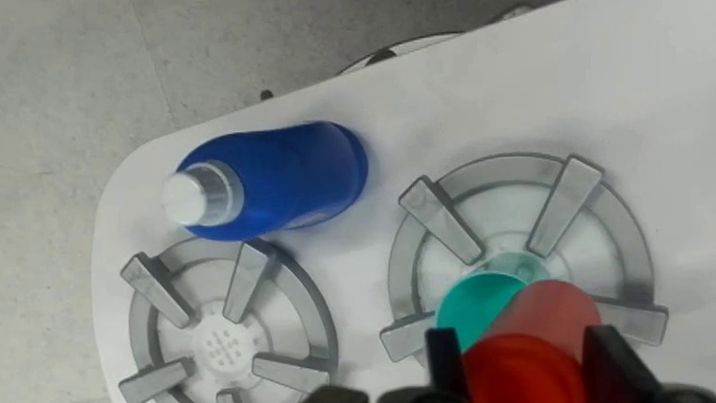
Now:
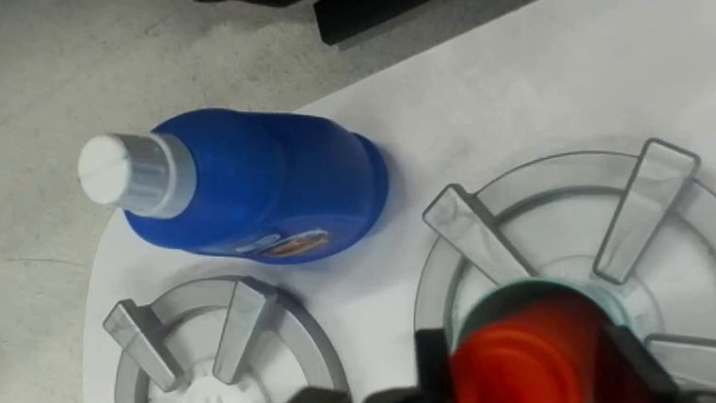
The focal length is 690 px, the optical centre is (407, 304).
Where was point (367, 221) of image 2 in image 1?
[352, 199]
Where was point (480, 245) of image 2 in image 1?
[443, 225]
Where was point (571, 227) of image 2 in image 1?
[508, 208]
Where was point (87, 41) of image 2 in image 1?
out of view
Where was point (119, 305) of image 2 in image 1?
[135, 258]
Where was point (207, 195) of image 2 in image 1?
[251, 206]
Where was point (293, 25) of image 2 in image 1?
out of view
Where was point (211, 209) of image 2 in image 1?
[253, 216]
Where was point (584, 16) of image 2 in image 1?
[524, 42]
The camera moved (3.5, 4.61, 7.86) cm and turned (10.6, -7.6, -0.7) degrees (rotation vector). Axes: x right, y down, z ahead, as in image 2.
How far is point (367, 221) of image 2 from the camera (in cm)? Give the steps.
In image 1: (352, 199)
Lens distortion: small
Corrected for the turn = (352, 199) rotated by (-10.6, 7.6, 0.7) degrees = (445, 328)
Parallax in y = 328 - 221 = 107 px
Pixels from centre = 328 - 304 = 24 px
Depth = (focal length · move down - pixels from centre · move ahead) / parallax = (690 · 4.61 - 24 · 7.86) / 107 = (3180.9 - 188.64) / 107 = 2992.26 / 107 = 28.0 cm
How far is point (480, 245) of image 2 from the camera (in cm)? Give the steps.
In image 1: (443, 225)
Lens distortion: small
Corrected for the turn = (443, 225) rotated by (-10.6, 7.6, 0.7) degrees = (536, 354)
Parallax in y = 354 - 245 = 109 px
Pixels from centre = 354 - 304 = 50 px
Depth = (focal length · move down - pixels from centre · move ahead) / parallax = (690 · 4.61 - 50 · 7.86) / 109 = (3180.9 - 393) / 109 = 2787.9 / 109 = 25.6 cm
